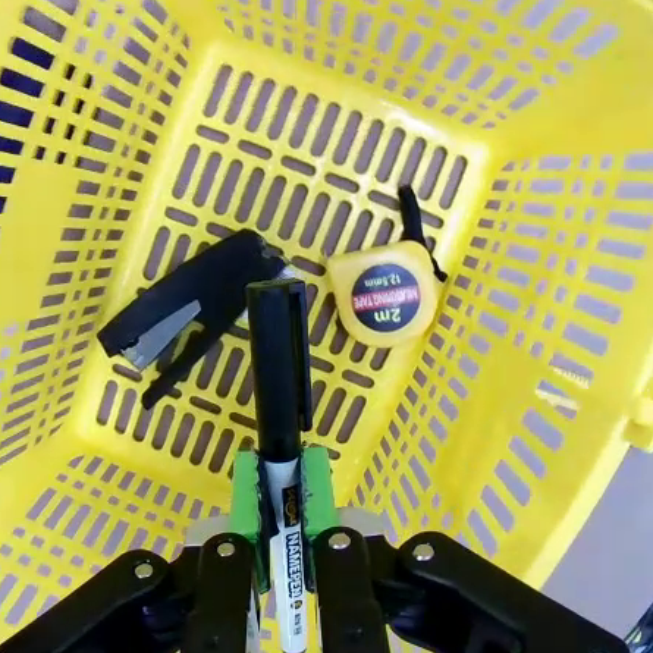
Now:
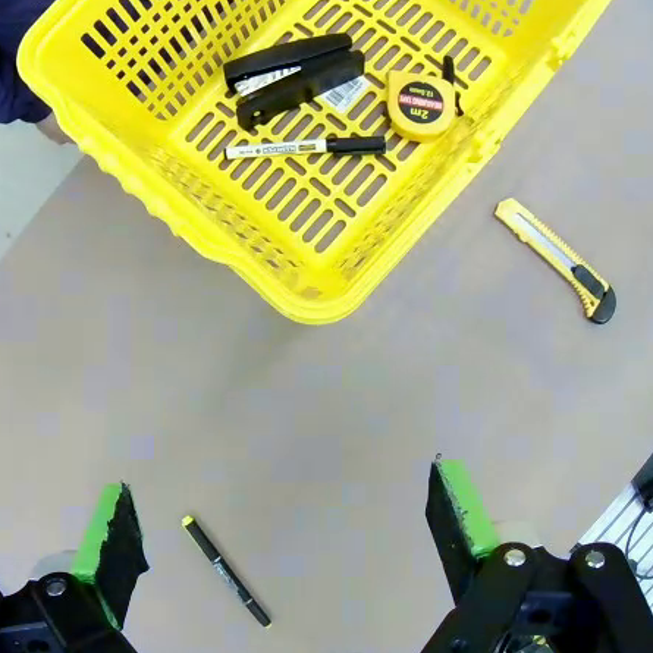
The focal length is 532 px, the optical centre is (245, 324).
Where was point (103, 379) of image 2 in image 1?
hidden
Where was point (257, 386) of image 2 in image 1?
hidden
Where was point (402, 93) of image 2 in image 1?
[356, 293]
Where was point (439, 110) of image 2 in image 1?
[415, 301]
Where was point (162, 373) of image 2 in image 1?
hidden
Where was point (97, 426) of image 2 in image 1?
out of view
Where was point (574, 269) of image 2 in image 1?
hidden
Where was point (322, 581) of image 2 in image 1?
out of view
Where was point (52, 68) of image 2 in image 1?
out of view
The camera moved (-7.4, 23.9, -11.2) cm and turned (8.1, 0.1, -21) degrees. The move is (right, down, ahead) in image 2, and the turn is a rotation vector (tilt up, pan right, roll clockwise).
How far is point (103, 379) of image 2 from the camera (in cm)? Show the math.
Match in image 1: hidden, so can't triangulate
Estimated depth: about 47.2 cm
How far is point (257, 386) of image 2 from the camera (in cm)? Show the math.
Match in image 1: hidden, so can't triangulate
Estimated depth: about 45.0 cm
